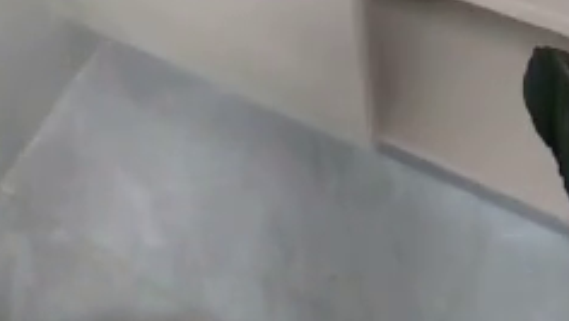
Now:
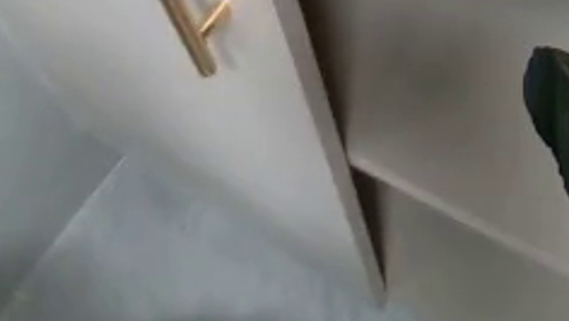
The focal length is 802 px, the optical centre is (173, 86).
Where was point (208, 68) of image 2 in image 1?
out of view
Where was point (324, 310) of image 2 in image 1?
[309, 171]
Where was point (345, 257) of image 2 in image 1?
[348, 87]
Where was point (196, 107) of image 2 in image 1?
out of view
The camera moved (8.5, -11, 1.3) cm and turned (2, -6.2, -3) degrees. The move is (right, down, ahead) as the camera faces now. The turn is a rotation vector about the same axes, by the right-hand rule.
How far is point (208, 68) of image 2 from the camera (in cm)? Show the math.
Same point in image 1: out of view, so can't triangulate
Estimated depth ≈ 43.3 cm
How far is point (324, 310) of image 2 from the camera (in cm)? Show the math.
Same point in image 1: (309, 171)
Lens distortion: small
Without the rotation = (309, 171) rotated by (-2, 6.2, 3) degrees = (396, 211)
Parallax in y = 211 - 310 = -99 px
Pixels from centre = 211 - 86 = 125 px
Depth = (focal length · move down - pixels from centre · move ahead) / parallax = (802 · (-11) - 125 · 1.3) / (-99) = (-8822 - 162.5) / (-99) = -8984.5 / (-99) = 90.8 cm
